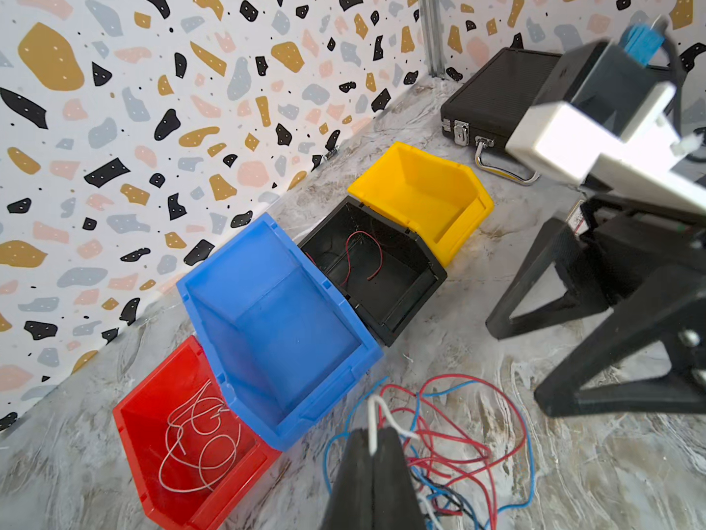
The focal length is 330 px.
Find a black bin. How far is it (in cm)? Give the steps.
Position in the image: (406, 265)
Edges: (328, 215), (419, 309)
Apparent span = √((419 - 328)² + (309 - 215)²) = 131 px
Actual span ≈ 18.0 cm
Distance from the camera = focal length · actual span / apparent span = 330 · 18.0 / 131 = 45.3 cm
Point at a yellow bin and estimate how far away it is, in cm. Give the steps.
Position in the image: (426, 191)
Edges: (380, 157), (473, 230)
Apparent span = √((473 - 380)² + (230 - 157)²) = 118 px
Actual span ≈ 18.4 cm
Distance from the camera = focal length · actual span / apparent span = 330 · 18.4 / 118 = 51.5 cm
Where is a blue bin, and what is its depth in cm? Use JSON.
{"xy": [288, 345], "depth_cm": 46.6}
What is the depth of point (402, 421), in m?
0.378
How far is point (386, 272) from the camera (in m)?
0.490
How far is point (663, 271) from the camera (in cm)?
13.8
